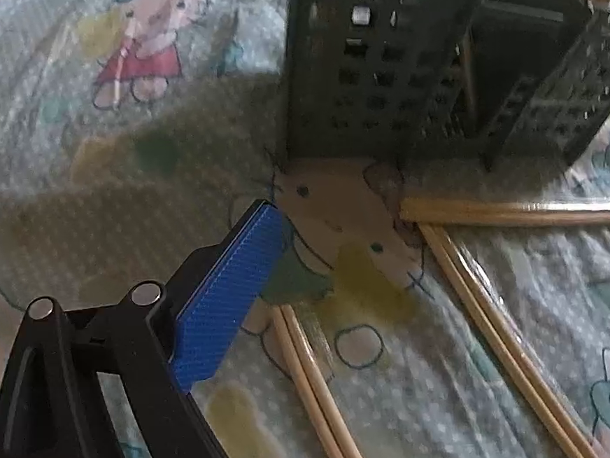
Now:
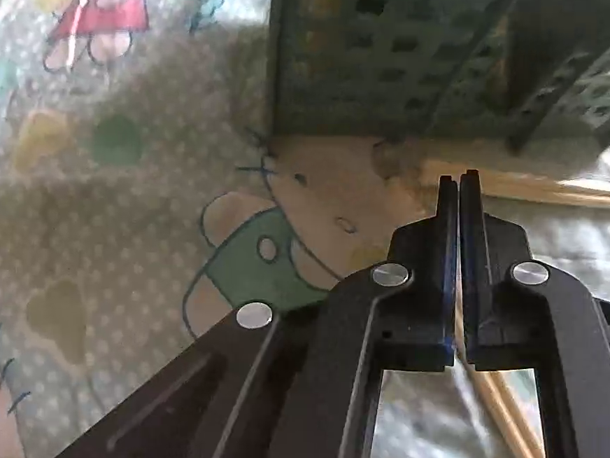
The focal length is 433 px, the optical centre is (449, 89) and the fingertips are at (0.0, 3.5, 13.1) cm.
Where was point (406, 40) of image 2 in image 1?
[379, 78]
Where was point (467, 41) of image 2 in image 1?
[429, 75]
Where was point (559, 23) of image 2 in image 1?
[503, 56]
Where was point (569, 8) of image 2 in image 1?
[507, 44]
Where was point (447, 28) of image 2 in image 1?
[414, 66]
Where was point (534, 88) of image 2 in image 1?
[494, 111]
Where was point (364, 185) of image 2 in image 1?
[353, 197]
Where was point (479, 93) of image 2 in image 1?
[447, 118]
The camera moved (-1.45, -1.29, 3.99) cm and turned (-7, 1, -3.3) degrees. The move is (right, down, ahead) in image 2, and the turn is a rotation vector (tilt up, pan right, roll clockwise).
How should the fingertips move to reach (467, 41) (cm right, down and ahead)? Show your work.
Match in image 1: (429, 75)
Lens distortion: small
Corrected for the turn = (429, 75) rotated by (7, -1, 3.3) degrees = (424, 20)
Disparity in x = 424 - 467 = -43 px
Pixels from centre = 424 - 449 = -25 px
Depth = (focal length · move right - pixels from centre · move ahead) / disparity = (433 · (-1.45) - (-25) · 3.99) / (-43) = (-627.85 - (-99.75)) / (-43) = -528.1 / (-43) = 12.3 cm
Right of the camera = (x - centre x) · depth / focal length = (467 - 449) · 12.3 / 433 = 0.5 cm
Down from the camera = (y - centre y) · depth / focal length = (41 - 89) · 12.3 / 433 = -1.4 cm
Offset = (right, down, depth) - fingertips = (0.5, -1.4, 12.3) - (0.0, 3.5, 13.1) = (0.5, -4.9, -0.8) cm
Between the fingers? no
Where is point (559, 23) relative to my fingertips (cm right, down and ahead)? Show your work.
Match in image 1: (503, 56)
Lens distortion: small
Corrected for the turn = (503, 56) rotated by (7, -1, 3.3) degrees = (500, 5)
Disparity in x = 500 - 559 = -59 px
Pixels from centre = 500 - 449 = 51 px
Depth = (focal length · move right - pixels from centre · move ahead) / disparity = (433 · (-1.45) - 51 · 3.99) / (-59) = (-627.85 - 203.49) / (-59) = -831.34 / (-59) = 14.1 cm
Right of the camera = (x - centre x) · depth / focal length = (559 - 449) · 14.1 / 433 = 3.6 cm
Down from the camera = (y - centre y) · depth / focal length = (23 - 89) · 14.1 / 433 = -2.1 cm
Offset = (right, down, depth) - fingertips = (3.6, -2.1, 14.1) - (0.0, 3.5, 13.1) = (3.6, -5.6, 1.0) cm
Between the fingers? no
